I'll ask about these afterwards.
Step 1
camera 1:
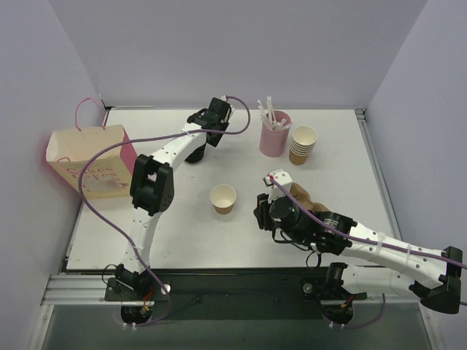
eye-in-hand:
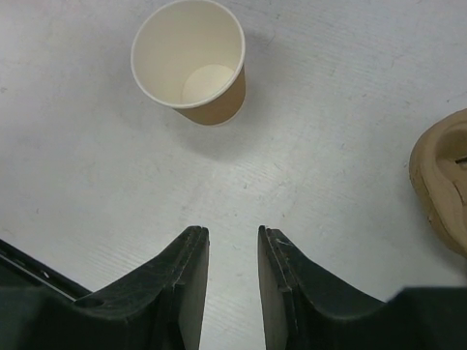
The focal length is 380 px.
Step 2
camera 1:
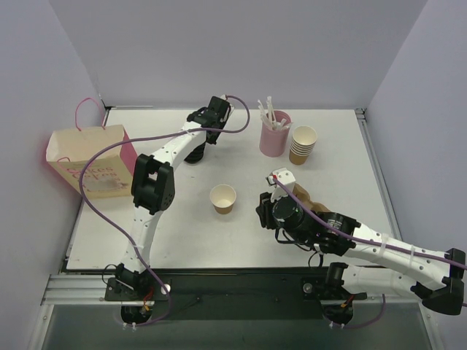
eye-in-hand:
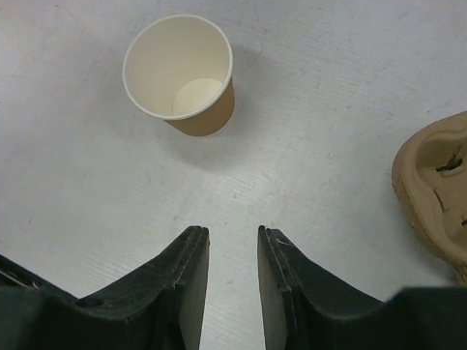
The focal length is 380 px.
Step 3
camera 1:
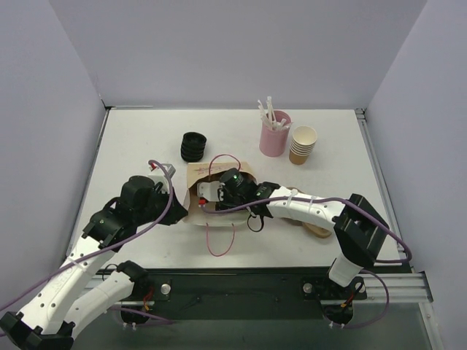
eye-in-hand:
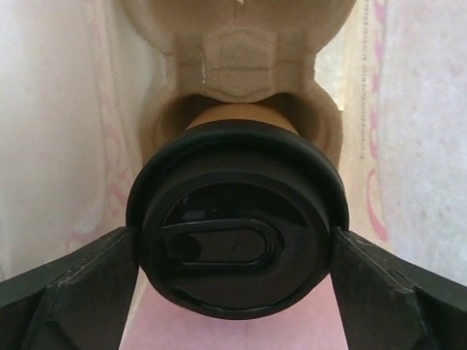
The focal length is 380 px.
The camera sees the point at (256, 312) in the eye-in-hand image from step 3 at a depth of 5.7 inches.
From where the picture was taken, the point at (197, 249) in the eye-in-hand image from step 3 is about 5.3 inches away.
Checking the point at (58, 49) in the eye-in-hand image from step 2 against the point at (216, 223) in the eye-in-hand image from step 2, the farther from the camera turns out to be the point at (58, 49) in the eye-in-hand image from step 2.
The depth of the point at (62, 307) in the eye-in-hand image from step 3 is 3.5 inches.
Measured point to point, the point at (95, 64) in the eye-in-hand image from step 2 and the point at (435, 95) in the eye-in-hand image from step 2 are 13.5 inches apart.
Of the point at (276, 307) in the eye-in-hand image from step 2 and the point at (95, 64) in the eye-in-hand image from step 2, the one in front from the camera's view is the point at (276, 307) in the eye-in-hand image from step 2.
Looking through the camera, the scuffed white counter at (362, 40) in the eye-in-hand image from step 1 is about 13.8 inches away.
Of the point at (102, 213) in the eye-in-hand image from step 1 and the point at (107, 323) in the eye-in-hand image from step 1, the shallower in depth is the point at (107, 323) in the eye-in-hand image from step 1.
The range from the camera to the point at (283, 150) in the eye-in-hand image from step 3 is 5.2 inches.
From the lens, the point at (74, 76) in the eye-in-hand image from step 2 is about 16.1 inches away.
